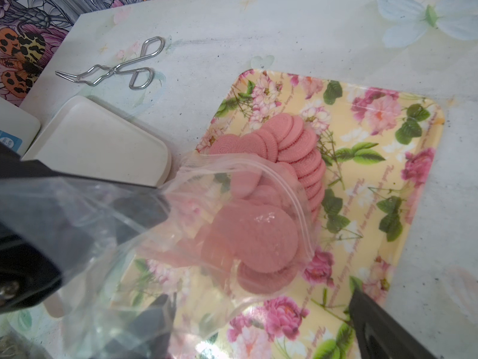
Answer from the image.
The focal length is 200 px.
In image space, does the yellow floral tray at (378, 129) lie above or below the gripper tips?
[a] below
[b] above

b

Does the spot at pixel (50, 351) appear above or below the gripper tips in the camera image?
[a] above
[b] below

b

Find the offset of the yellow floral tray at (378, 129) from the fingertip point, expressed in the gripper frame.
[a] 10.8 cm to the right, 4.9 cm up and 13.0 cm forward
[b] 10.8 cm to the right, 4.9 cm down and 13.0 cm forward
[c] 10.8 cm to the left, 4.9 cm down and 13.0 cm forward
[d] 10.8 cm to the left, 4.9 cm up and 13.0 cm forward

a

